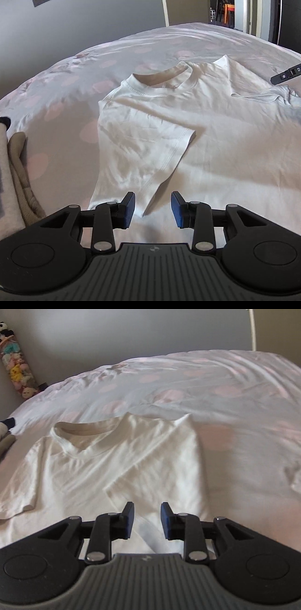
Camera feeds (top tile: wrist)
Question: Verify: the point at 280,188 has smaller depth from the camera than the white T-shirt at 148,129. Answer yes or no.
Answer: Yes.

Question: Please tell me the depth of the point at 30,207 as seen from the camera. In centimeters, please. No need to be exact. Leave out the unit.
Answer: 22

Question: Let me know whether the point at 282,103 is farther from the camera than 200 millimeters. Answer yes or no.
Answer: Yes.

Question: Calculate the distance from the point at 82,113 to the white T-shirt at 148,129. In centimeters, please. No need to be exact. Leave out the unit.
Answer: 18

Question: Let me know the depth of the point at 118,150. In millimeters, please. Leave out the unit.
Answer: 278

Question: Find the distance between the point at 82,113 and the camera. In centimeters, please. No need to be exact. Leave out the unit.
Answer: 38

